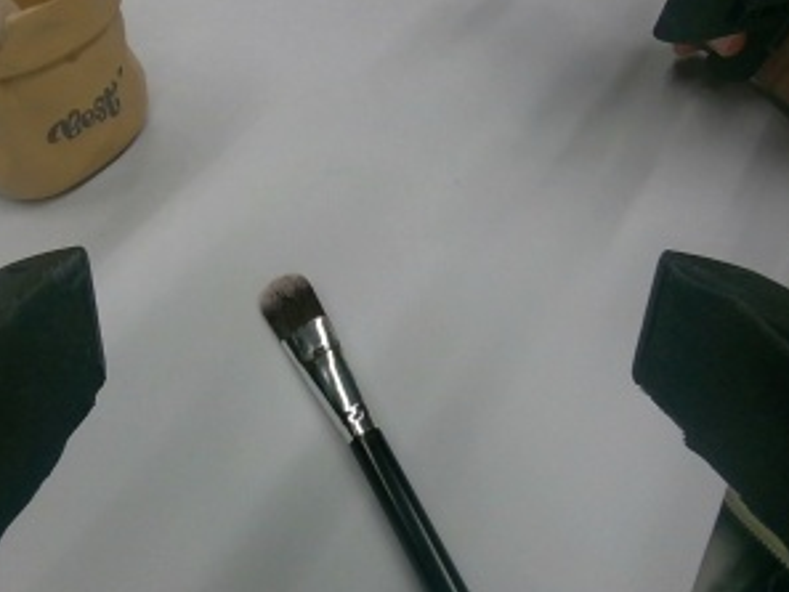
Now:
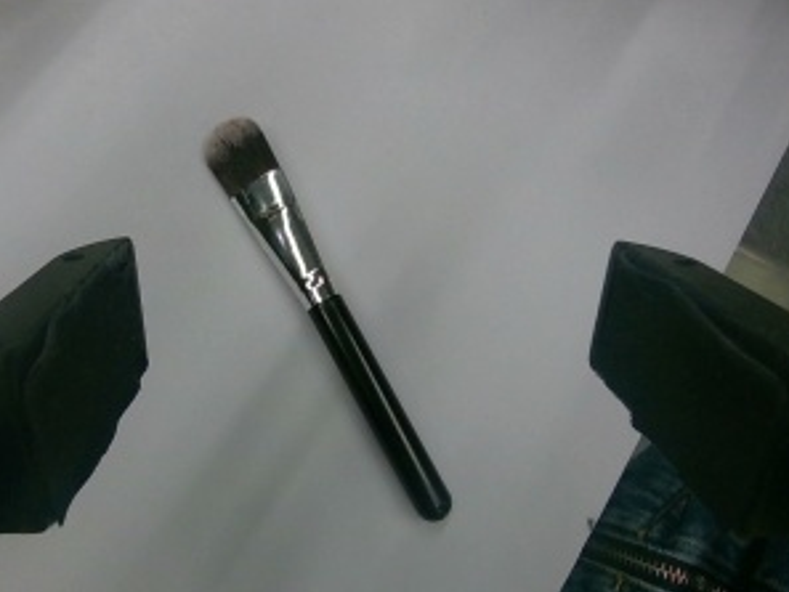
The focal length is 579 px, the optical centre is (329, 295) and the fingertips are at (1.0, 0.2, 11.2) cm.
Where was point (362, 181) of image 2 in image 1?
[399, 328]
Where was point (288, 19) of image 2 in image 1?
[334, 199]
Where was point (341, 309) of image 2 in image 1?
[380, 442]
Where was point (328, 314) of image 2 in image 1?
[368, 446]
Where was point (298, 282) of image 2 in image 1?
[341, 415]
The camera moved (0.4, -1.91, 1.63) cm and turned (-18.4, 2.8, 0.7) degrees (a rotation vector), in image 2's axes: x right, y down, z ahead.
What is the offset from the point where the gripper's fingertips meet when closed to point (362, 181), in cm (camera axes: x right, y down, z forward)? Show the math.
In image 1: (399, 328)
Lens distortion: small
Without the rotation = (399, 328) rotated by (18.4, -2.8, -0.7) degrees = (371, 138)
Disparity in y = 138 - 181 = -43 px
Pixels from centre = 138 - 295 = -157 px
Depth = (focal length * move down - pixels from centre * move ahead) / disparity = (579 * (-1.91) - (-157) * 1.63) / (-43) = (-1105.89 - (-255.91)) / (-43) = -849.98 / (-43) = 19.8 cm
Right of the camera = (x - centre x) * depth / focal length = (362 - 329) * 19.8 / 579 = 1.1 cm
Down from the camera = (y - centre y) * depth / focal length = (181 - 295) * 19.8 / 579 = -3.9 cm
Offset = (right, down, depth) - fingertips = (1.1, -3.9, 19.8) - (1.0, 0.2, 11.2) = (0.1, -4.1, 8.6) cm
Would the fingertips close on that exact spot? no
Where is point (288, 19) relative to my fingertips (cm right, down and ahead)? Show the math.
In image 1: (334, 199)
Lens distortion: small
Without the rotation = (334, 199) rotated by (18.4, -2.8, -0.7) degrees = (302, -11)
Disparity in y = -11 - 19 = -30 px
Pixels from centre = -11 - 295 = -306 px
Depth = (focal length * move down - pixels from centre * move ahead) / disparity = (579 * (-1.91) - (-306) * 1.63) / (-30) = (-1105.89 - (-498.78)) / (-30) = -607.11 / (-30) = 20.2 cm
Right of the camera = (x - centre x) * depth / focal length = (288 - 329) * 20.2 / 579 = -1.4 cm
Down from the camera = (y - centre y) * depth / focal length = (19 - 295) * 20.2 / 579 = -9.6 cm
Offset = (right, down, depth) - fingertips = (-1.4, -9.6, 20.2) - (1.0, 0.2, 11.2) = (-2.4, -9.8, 9.0) cm
Would the fingertips close on that exact spot? no
